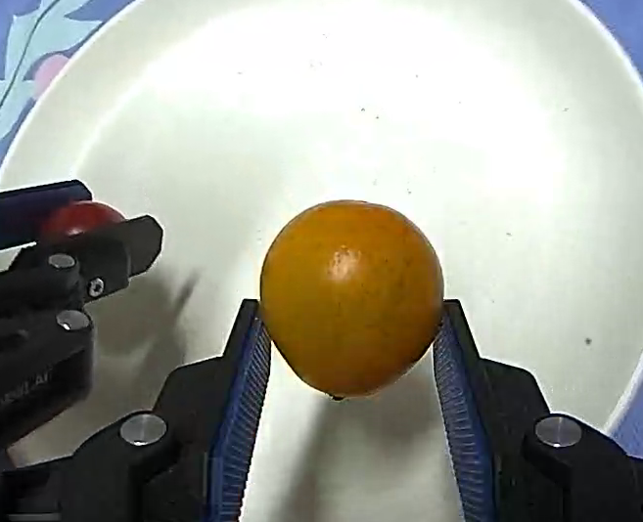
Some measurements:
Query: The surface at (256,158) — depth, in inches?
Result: Close to 9.1 in.
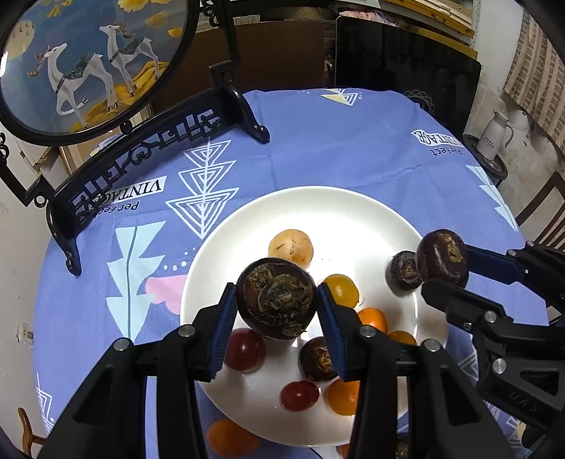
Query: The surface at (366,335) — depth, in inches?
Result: Close to 2.9 in.
